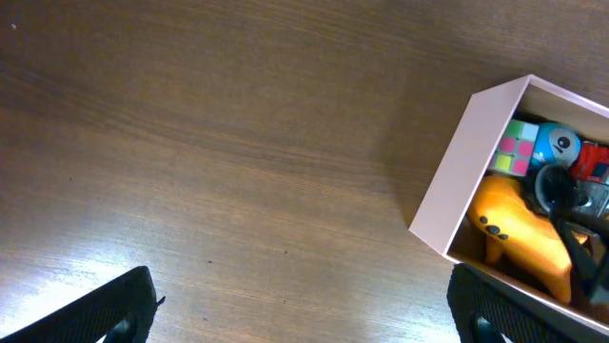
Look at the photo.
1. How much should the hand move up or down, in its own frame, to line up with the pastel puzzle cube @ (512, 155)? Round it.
6 centimetres down
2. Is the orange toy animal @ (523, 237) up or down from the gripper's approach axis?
down
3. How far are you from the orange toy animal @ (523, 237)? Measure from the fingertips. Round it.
33 centimetres
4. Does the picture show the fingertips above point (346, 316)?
yes
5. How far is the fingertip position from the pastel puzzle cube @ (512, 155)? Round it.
33 centimetres
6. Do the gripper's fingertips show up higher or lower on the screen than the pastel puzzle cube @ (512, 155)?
lower
